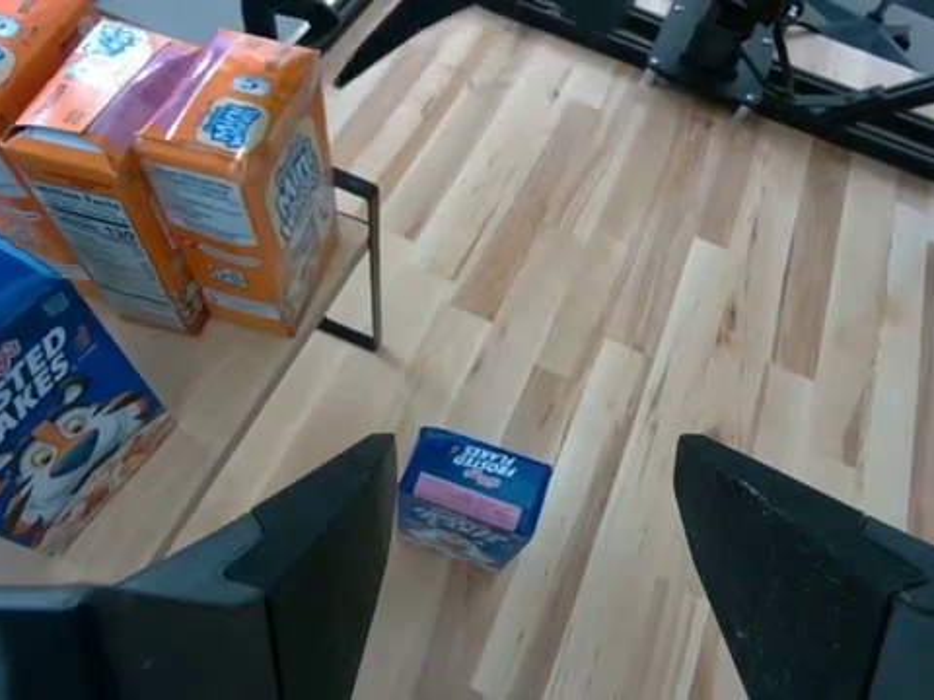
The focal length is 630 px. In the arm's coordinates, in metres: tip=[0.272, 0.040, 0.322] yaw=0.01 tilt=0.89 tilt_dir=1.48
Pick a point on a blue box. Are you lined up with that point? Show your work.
Blue box: pixel (18, 420)
Where the gripper would land, going straight down: (444, 657)
Error right in the image ≈ -0.152 m
Error up in the image ≈ 0.047 m
Image right, in the arm's axes = (cos(yaw), sin(yaw)) = (cos(0.01), sin(0.01)) = (1.000, 0.010)
Image up, in the arm's axes = (-sin(yaw), cos(yaw)) = (-0.010, 1.000)
Move = error right × image right + error up × image up = -0.152 × (1.000, 0.010) + 0.047 × (-0.010, 1.000) = (-0.152, 0.045) m
New position = tip + move = (0.272, 0.040) + (-0.152, 0.045) = (0.120, 0.085) m
Length of the move = √((-0.152)² + 0.045²) = 0.159 m
Lined up (within 0.02 m)? 0.159 ≥ 0.02, so no
